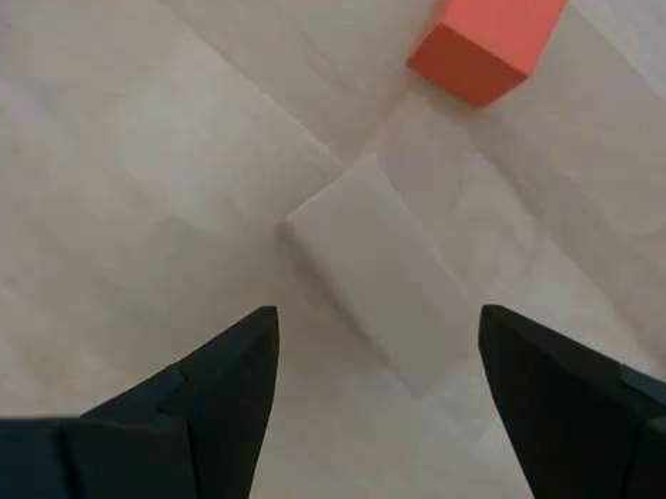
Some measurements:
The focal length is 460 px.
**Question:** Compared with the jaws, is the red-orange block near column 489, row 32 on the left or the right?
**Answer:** right

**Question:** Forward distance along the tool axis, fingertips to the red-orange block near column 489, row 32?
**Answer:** approximately 4.2 cm

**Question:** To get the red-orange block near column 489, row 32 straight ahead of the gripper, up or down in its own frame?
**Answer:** up

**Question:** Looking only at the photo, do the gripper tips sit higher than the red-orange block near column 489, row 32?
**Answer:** no

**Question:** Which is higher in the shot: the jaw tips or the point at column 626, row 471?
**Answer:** the jaw tips

